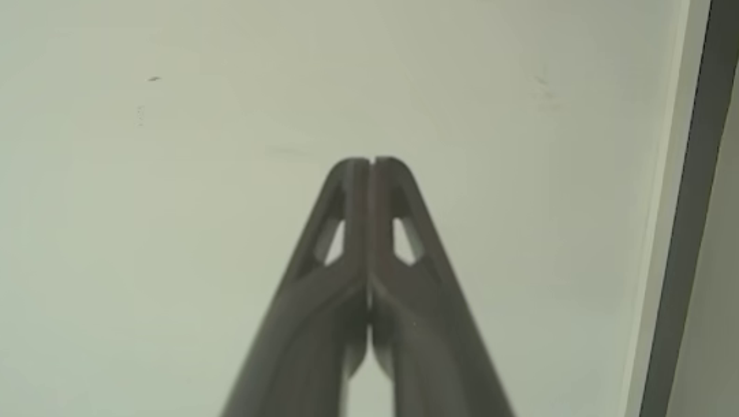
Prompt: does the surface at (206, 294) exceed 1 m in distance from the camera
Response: No

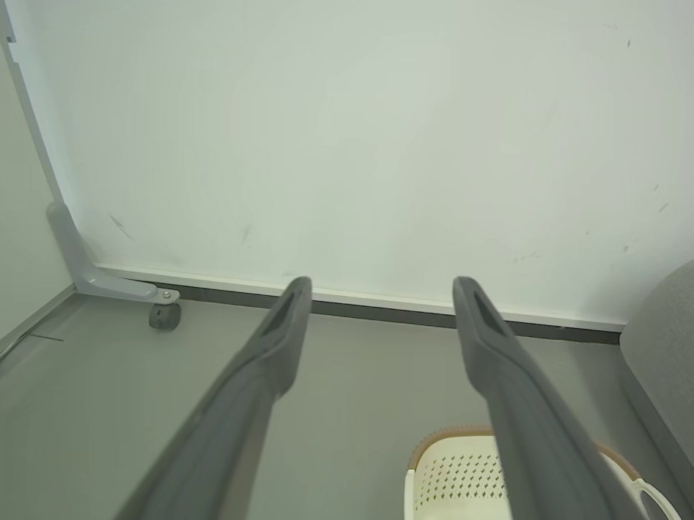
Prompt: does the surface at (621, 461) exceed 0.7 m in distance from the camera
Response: No

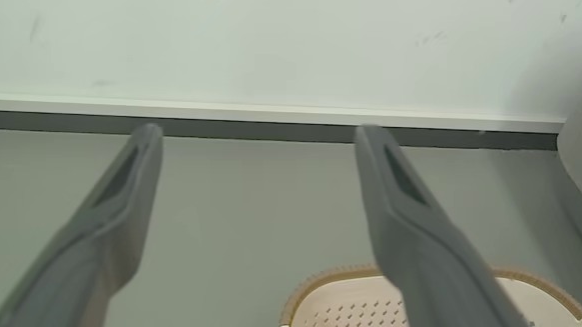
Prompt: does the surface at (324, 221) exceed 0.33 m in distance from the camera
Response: Yes

